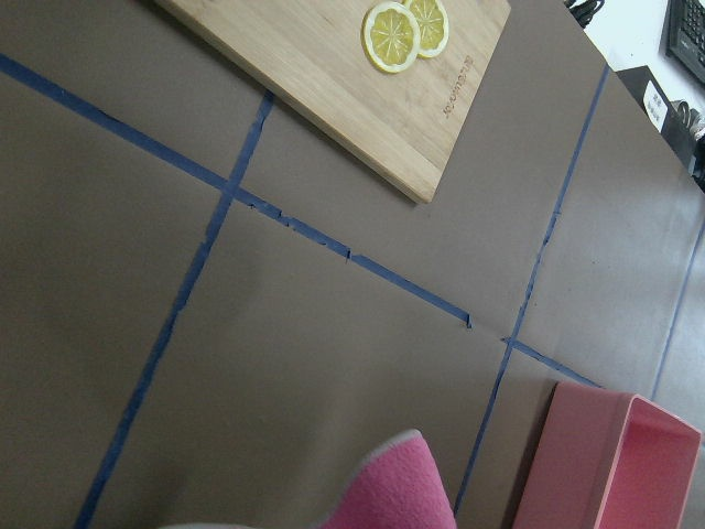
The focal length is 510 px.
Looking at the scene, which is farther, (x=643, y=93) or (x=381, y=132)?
(x=643, y=93)

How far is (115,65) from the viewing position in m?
0.349

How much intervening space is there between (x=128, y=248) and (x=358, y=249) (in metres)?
0.202

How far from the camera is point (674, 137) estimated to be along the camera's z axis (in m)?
0.883

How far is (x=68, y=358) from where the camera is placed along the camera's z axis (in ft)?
1.150

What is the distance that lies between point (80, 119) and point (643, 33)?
0.962 m

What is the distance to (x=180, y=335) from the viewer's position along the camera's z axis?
1.289ft

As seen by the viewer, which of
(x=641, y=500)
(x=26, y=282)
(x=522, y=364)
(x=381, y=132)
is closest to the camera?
(x=26, y=282)

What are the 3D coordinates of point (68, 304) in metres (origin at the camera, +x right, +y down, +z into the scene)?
(-0.193, 0.025, 0.347)

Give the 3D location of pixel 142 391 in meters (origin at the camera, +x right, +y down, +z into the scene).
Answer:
(-0.156, 0.092, 0.381)

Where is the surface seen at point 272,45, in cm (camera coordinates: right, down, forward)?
(-6.2, -17.2, 39.8)

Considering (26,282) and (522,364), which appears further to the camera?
(522,364)

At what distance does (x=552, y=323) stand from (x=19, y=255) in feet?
1.941

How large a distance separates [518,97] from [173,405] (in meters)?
0.487

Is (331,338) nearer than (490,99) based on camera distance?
Yes

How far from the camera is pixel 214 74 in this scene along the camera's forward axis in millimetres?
389

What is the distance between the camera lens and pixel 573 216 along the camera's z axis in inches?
26.62

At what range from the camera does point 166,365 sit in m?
0.389

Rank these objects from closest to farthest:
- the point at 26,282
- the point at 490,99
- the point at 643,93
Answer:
the point at 26,282
the point at 490,99
the point at 643,93

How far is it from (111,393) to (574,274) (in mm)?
577

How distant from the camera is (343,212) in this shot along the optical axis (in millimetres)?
468

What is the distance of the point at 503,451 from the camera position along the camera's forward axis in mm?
637

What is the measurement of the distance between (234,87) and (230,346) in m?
0.205
